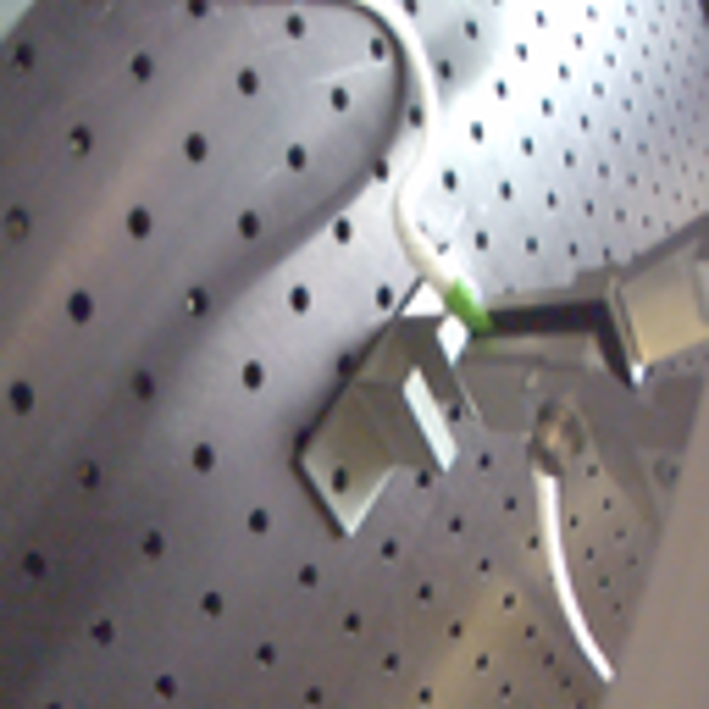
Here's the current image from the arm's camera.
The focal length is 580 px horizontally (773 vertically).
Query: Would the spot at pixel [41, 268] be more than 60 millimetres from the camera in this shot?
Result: Yep.
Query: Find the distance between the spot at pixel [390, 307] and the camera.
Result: 21.0 centimetres.
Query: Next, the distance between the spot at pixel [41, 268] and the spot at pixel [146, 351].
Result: 3.5 centimetres.
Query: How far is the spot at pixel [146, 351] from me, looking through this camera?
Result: 15.8 centimetres.
